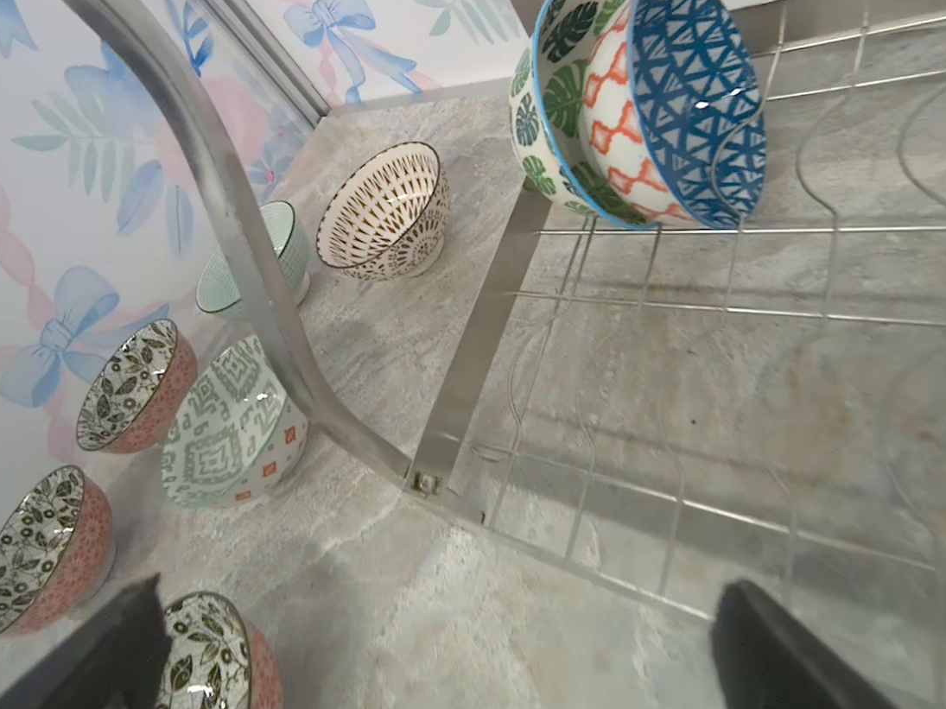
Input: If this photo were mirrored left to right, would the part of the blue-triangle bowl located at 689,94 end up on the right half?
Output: No
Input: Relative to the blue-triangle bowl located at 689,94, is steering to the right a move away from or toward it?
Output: Toward
